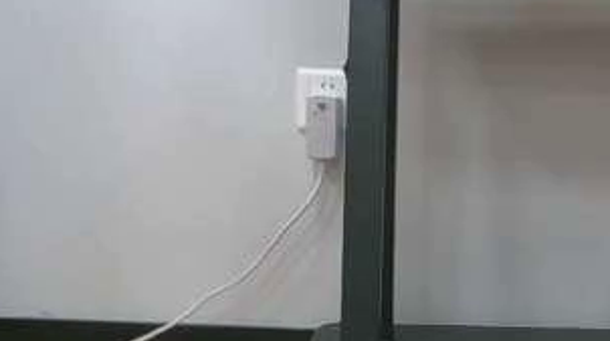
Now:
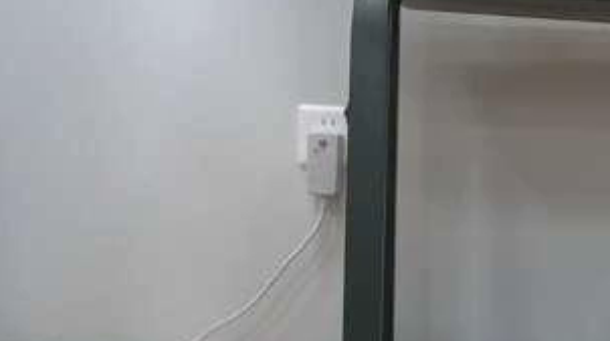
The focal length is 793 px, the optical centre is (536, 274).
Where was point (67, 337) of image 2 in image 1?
[63, 305]
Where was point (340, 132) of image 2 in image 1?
[339, 95]
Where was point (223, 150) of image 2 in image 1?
[221, 114]
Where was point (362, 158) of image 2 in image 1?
[361, 118]
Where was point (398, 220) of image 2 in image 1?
[398, 187]
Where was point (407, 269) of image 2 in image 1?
[406, 236]
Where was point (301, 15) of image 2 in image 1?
out of view
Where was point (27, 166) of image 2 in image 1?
[23, 130]
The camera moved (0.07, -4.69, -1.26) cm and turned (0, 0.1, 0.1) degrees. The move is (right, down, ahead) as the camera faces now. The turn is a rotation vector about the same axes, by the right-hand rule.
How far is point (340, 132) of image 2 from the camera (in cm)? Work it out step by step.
Match in image 1: (339, 95)
Lens distortion: small
Corrected for the turn = (339, 95) rotated by (0, -0.1, -0.1) degrees = (337, 95)
Disparity in y = 95 - 132 = -37 px
Pixels from centre = 95 - 274 = -179 px
Depth = (focal length × move down - pixels from centre × move ahead) / disparity = (793 × (-4.69) - (-179) × (-1.26)) / (-37) = (-3719.17 - 225.54) / (-37) = -3944.71 / (-37) = 106.6 cm
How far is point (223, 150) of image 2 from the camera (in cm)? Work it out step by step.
Match in image 1: (221, 114)
Lens distortion: small
Corrected for the turn = (221, 114) rotated by (0, -0.1, -0.1) degrees = (219, 114)
Disparity in y = 114 - 150 = -36 px
Pixels from centre = 114 - 274 = -160 px
Depth = (focal length × move down - pixels from centre × move ahead) / disparity = (793 × (-4.69) - (-160) × (-1.26)) / (-36) = (-3719.17 - 201.6) / (-36) = -3920.77 / (-36) = 108.9 cm
